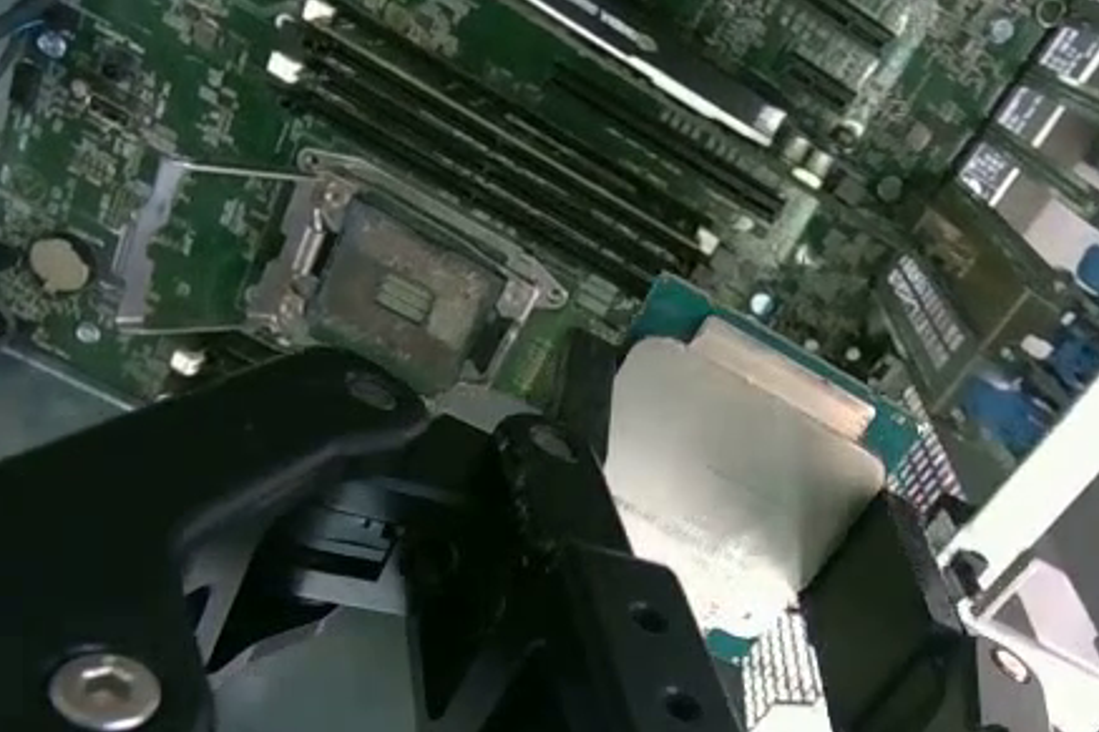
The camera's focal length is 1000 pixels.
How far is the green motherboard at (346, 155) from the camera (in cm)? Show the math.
Actual size ≈ 33.4 cm
Opposite edges: (1, 155), (961, 155)
Size in pixels = 961 − 1 = 960 px
Depth = focal length × actual size / size in pixels = 1000 × 33.4 / 960 = 34.8 cm
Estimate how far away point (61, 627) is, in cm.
6.3
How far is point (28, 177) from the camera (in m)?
0.35
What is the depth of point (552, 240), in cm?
35.5
